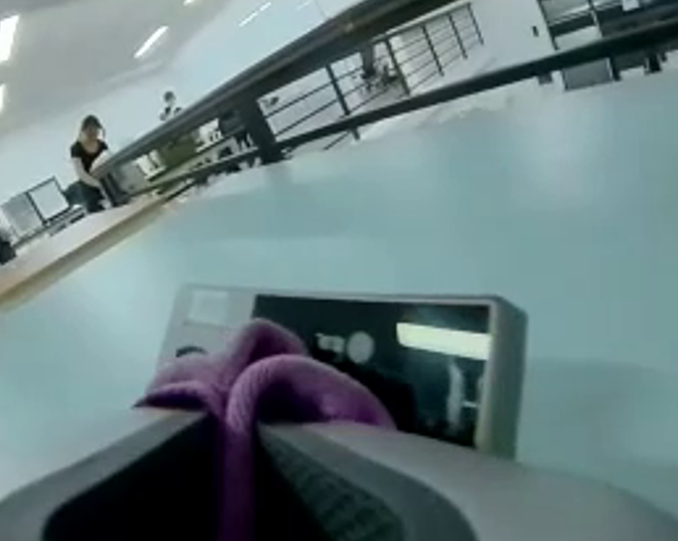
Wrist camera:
depth to point (332, 308) ... 0.140 metres.
front-most of point (458, 35), point (492, 434) ... Point (492, 434).
farther of point (513, 232) and point (568, 400) ... Point (513, 232).
distance camera to point (440, 355) ... 0.116 metres.
viewer distance to point (85, 287) ... 0.657 metres.
distance between point (492, 434) and point (440, 355) ... 0.025 metres.
